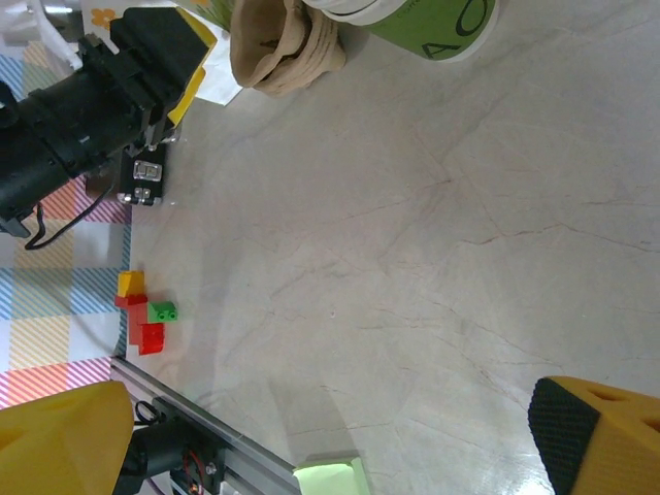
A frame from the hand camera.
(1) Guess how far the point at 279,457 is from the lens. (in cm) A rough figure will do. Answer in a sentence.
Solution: The estimated depth of the point at 279,457 from the camera is 43 cm.
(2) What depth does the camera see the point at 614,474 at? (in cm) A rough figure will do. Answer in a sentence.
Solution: Relative to the camera, the point at 614,474 sits at a depth of 7 cm.
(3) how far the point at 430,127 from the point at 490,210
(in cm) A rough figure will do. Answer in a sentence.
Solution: A straight line from the point at 430,127 to the point at 490,210 would be 8 cm long.
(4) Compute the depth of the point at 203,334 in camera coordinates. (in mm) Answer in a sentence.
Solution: From where the picture was taken, the point at 203,334 is about 543 mm away.
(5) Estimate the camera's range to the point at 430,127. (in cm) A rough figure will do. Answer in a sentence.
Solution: The camera sees the point at 430,127 at a depth of 31 cm.
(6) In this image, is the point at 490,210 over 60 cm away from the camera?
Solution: Nope.
